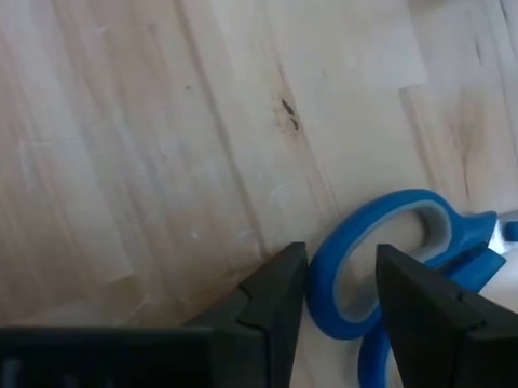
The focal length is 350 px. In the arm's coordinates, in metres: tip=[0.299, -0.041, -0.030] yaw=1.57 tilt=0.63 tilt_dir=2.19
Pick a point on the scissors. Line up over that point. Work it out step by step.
Scissors: pixel (471, 238)
Going straight down, the gripper lands at: (339, 255)
Error right in the picture ≈ 0.046 m
Error up in the picture ≈ 0.004 m
Picture right, in the arm's axes = (cos(yaw), sin(yaw)) = (cos(1.57), sin(1.57)) = (0.001, 1.000)
Picture up, in the arm's axes = (-sin(yaw), cos(yaw)) = (-1.000, 0.001)
Move = error right × picture right + error up × picture up = 0.046 × (0.001, 1.000) + 0.004 × (-1.000, 0.001) = (-0.004, 0.046) m
Target = tip + move = (0.299, -0.041) + (-0.004, 0.046) = (0.295, 0.005) m
Distance to move = √((-0.004)² + 0.046²) = 0.046 m
Lined up to begin with (within 0.02 m)? 0.046 ≥ 0.02, so no
